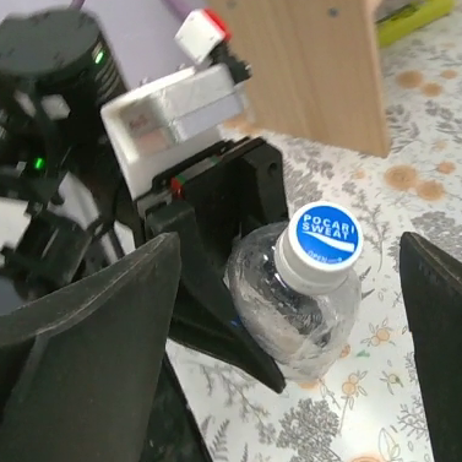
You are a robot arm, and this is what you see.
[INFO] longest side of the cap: 3.8 cm.
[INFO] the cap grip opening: 2.7 cm.
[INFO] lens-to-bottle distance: 19.2 cm.
